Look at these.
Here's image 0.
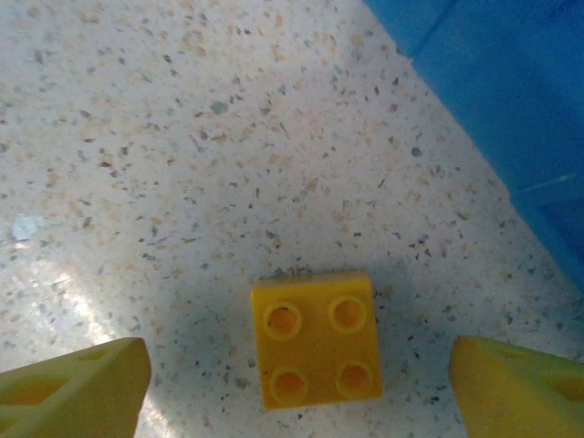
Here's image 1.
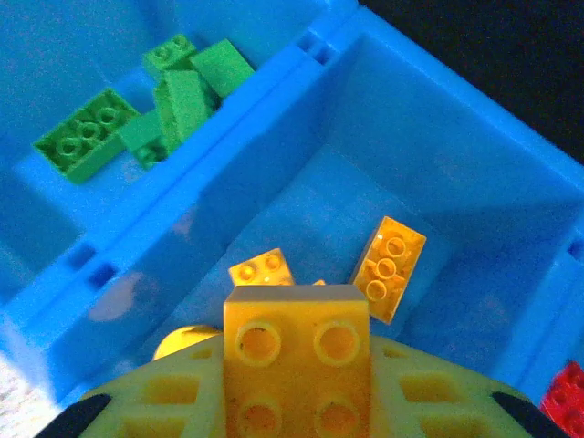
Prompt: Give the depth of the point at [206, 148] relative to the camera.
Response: roughly 14.9cm

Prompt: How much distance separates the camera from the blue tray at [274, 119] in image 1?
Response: roughly 15.7cm

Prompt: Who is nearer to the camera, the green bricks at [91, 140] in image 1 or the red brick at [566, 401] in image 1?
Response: the red brick

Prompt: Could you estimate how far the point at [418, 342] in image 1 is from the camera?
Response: roughly 20.5cm

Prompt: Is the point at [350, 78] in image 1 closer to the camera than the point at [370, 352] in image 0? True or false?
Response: false

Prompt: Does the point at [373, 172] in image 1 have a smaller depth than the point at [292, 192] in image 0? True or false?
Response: false

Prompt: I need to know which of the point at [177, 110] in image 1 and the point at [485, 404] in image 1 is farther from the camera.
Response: the point at [177, 110] in image 1

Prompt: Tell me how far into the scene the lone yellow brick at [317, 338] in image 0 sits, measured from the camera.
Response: roughly 9.1cm

